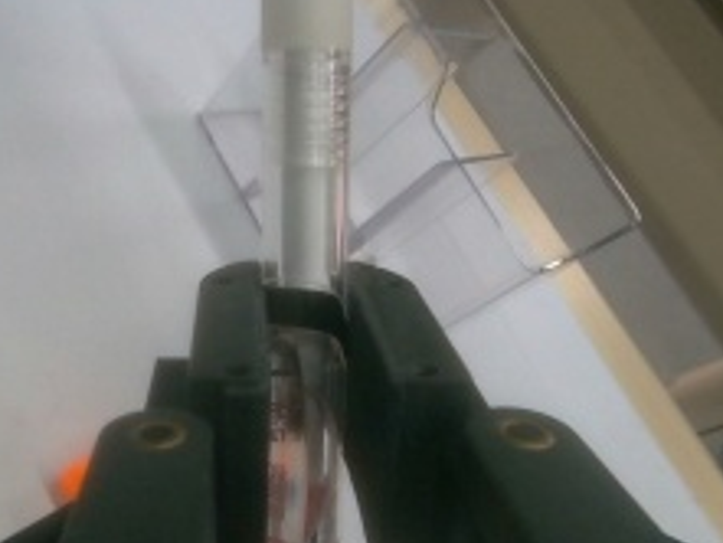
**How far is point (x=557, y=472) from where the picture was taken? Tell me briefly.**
It's about 6.7 cm away.

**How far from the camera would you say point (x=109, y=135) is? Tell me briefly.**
25.0 cm from the camera.

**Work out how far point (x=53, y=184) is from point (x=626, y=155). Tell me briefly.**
157.1 cm

